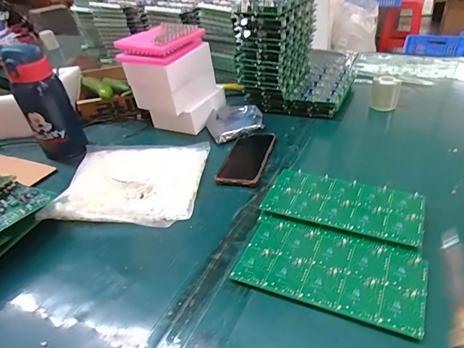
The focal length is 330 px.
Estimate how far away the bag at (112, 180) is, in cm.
57.7
